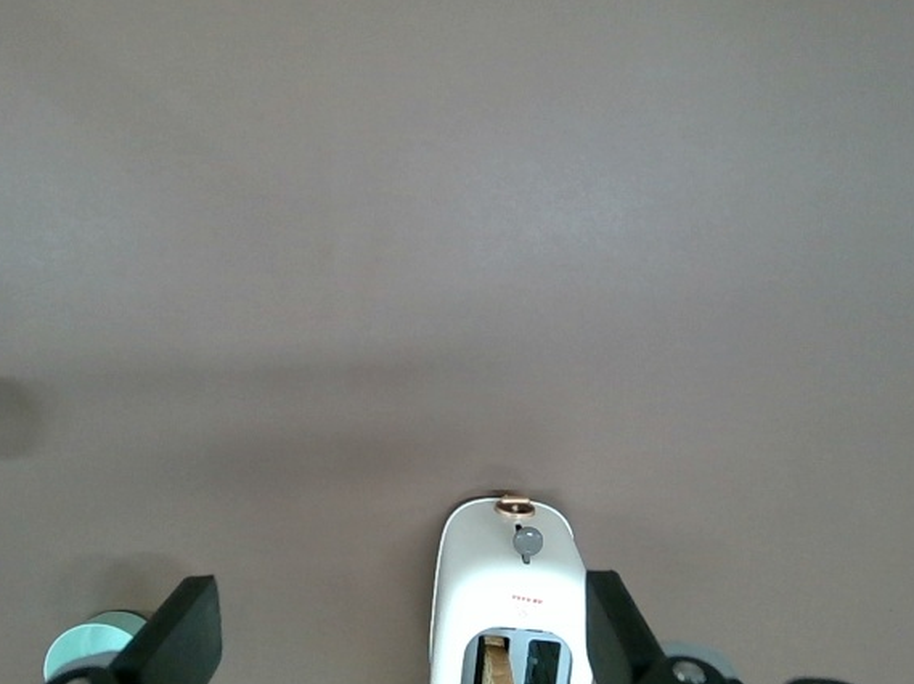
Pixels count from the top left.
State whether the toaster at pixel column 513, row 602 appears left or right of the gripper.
Right.
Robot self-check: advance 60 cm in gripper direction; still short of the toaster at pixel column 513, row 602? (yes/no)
No.
